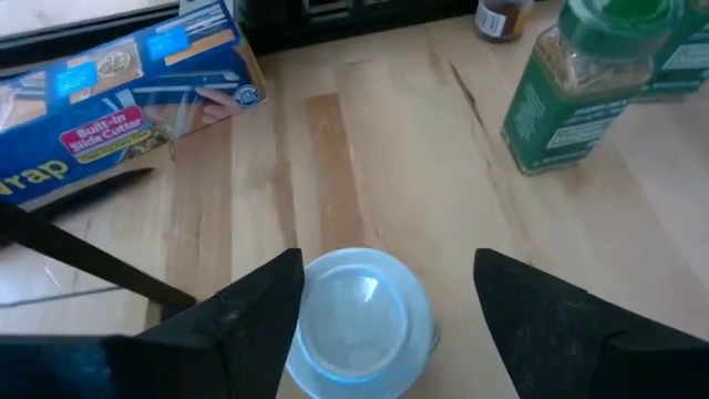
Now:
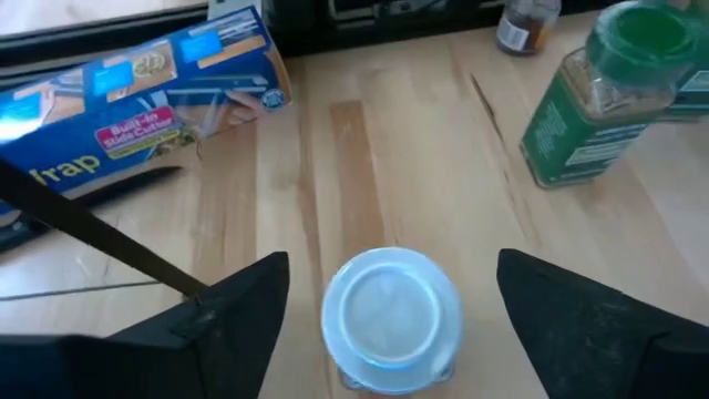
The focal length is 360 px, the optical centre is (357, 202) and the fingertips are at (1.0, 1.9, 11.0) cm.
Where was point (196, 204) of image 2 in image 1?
[170, 206]
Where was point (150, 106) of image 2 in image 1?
[116, 107]
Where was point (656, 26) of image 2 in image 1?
out of view
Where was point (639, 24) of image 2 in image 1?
out of view
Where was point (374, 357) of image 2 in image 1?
[335, 371]
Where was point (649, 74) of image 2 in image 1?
[624, 45]
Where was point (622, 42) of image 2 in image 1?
[594, 12]
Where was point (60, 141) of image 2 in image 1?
[23, 146]
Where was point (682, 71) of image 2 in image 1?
[660, 41]
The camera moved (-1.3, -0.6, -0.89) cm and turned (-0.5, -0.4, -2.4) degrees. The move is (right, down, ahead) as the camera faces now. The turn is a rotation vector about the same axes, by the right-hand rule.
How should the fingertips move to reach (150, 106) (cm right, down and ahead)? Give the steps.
Same point in image 1: (116, 107)
Lens distortion: small
With the camera's turn undone = (116, 107) rotated by (0.5, 0.4, 2.4) degrees = (123, 94)
Shift in x = 123 - 150 = -27 px
Pixels from centre = 123 - 357 = -234 px
Depth = (focal length * move right - pixels from centre * move ahead) / shift = (360 * (-1.3) - (-234) * (-0.89)) / (-27) = (-468 - 208.26) / (-27) = -676.26 / (-27) = 25.0 cm
Right of the camera = (x - centre x) * depth / focal length = (150 - 357) * 25.0 / 360 = -14.4 cm
Down from the camera = (y - centre y) * depth / focal length = (106 - 202) * 25.0 / 360 = -6.7 cm
From the fingertips = (right, down, depth) - fingertips = (-14.4, -6.7, 25.0) - (1.0, 1.9, 11.0) = (-15.4, -8.6, 14.0) cm
Would the fingertips close on that exact spot? no
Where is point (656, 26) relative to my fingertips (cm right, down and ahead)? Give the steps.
Same point in image 1: out of view, so can't triangulate
Depth ≈ 16.3 cm
Right of the camera ≈ 13.7 cm
Down from the camera ≈ -8.1 cm
From the fingertips = (right, down, depth) - fingertips = (13.7, -8.1, 16.3) - (1.0, 1.9, 11.0) = (12.7, -10.0, 5.3) cm
Would the fingertips close on that exact spot? no
